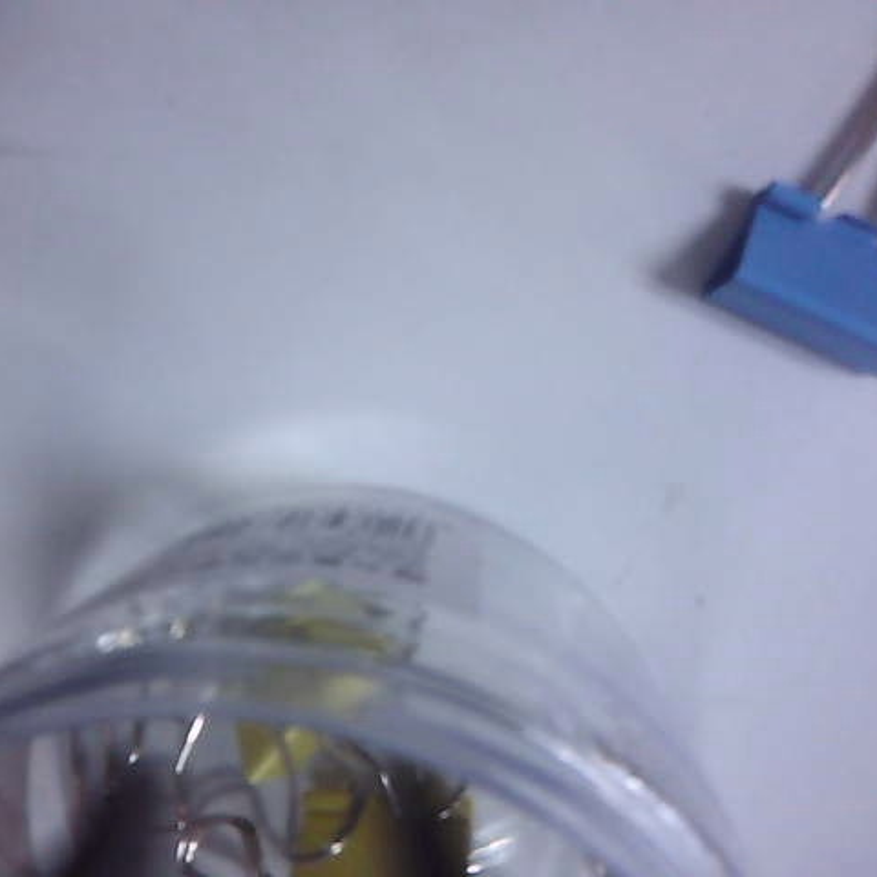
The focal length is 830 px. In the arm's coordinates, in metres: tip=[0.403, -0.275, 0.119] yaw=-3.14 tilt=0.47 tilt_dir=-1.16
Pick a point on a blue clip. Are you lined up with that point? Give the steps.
Blue clip: pixel (815, 278)
Spot straight below the gripper: (341, 671)
Error right in the picture ≈ 0.060 m
Error up in the picture ≈ 0.059 m
Picture right, in the arm's axes = (cos(yaw), sin(yaw)) = (cos(-3.14), sin(-3.14)) = (-1.000, -0.002)
Picture up, in the arm's axes = (-sin(yaw), cos(yaw)) = (0.002, -1.000)
Move = error right · picture right + error up · picture up = 0.060 · (-1.000, -0.002) + 0.059 · (0.002, -1.000) = (-0.060, -0.059) m
Goal = tip + move = (0.403, -0.275) + (-0.060, -0.059) = (0.343, -0.334) m
Length of the move = √((-0.060)² + (-0.059)²) = 0.084 m
Lined up (within 0.02 m)? 0.084 ≥ 0.02, so no
